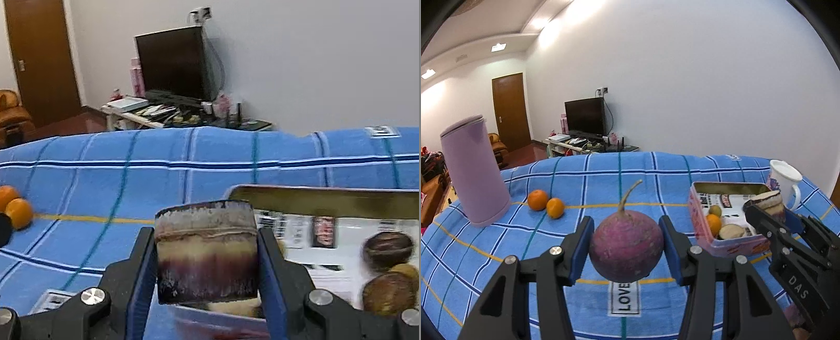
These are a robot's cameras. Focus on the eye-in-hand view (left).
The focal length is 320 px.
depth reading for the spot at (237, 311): 0.16m.
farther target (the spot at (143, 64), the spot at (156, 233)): The spot at (143, 64).
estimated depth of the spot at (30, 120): 3.04m.
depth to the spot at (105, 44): 3.09m.
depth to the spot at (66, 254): 0.29m.
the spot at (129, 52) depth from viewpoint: 2.69m.
